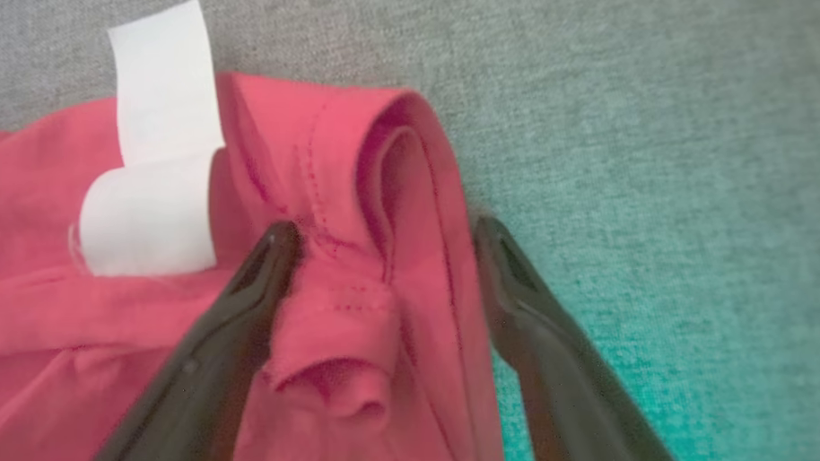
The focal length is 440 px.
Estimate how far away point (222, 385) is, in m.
0.069
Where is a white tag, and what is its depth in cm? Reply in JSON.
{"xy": [143, 223], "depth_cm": 9.0}
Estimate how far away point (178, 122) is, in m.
0.100
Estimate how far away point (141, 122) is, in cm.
10.2
